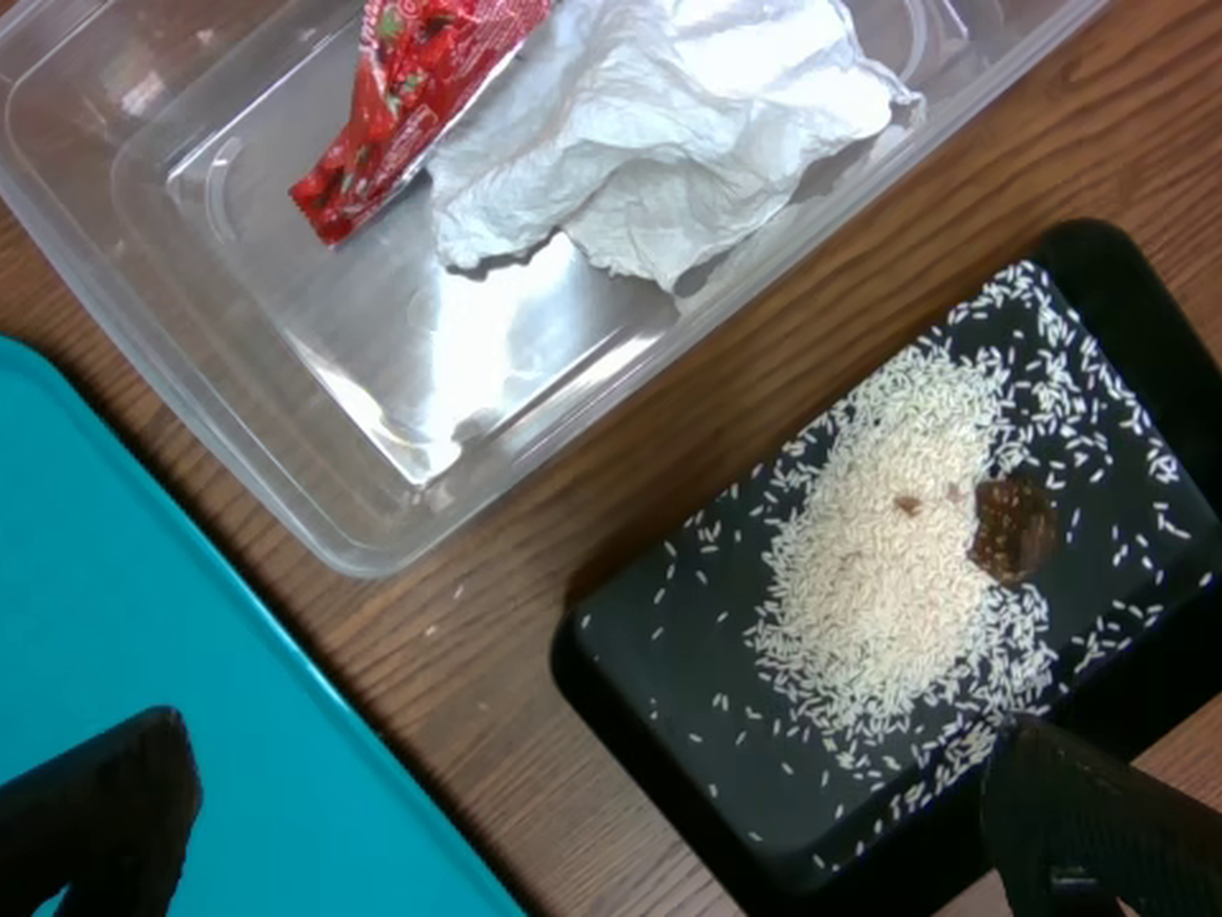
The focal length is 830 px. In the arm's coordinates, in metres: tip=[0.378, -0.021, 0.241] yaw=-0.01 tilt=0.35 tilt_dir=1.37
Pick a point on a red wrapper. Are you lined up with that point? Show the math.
Red wrapper: at (436, 42)
Spot straight below the gripper: (546, 488)
Offset right in the picture ~ -0.040 m
Offset up in the picture ~ 0.161 m
Picture right, in the arm's axes = (cos(yaw), sin(yaw)) = (cos(-0.01), sin(-0.01)) = (1.000, -0.010)
Picture up, in the arm's axes = (-sin(yaw), cos(yaw)) = (0.010, 1.000)
Move = offset right * picture right + offset up * picture up = -0.040 * (1.000, -0.010) + 0.161 * (0.010, 1.000) = (-0.038, 0.161) m
Goal = tip + move = (0.378, -0.021) + (-0.038, 0.161) = (0.340, 0.140) m
Length of the move = sqrt((-0.038)**2 + 0.161**2) = 0.165 m
Lined up (within 0.02 m)? 0.165 >= 0.02, so no
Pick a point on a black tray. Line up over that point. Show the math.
Black tray: at (1144, 686)
Spot straight below the gripper: (546, 488)
Offset right in the picture ~ 0.254 m
Offset up in the picture ~ -0.081 m
Picture right, in the arm's axes = (cos(yaw), sin(yaw)) = (cos(-0.01), sin(-0.01)) = (1.000, -0.010)
Picture up, in the arm's axes = (-sin(yaw), cos(yaw)) = (0.010, 1.000)
Move = offset right * picture right + offset up * picture up = 0.254 * (1.000, -0.010) + (-0.081) * (0.010, 1.000) = (0.253, -0.084) m
Goal = tip + move = (0.378, -0.021) + (0.253, -0.084) = (0.631, -0.105) m
Length of the move = sqrt(0.253**2 + (-0.084)**2) = 0.267 m
Lined up before the move (within 0.02 m)? 0.267 >= 0.02, so no
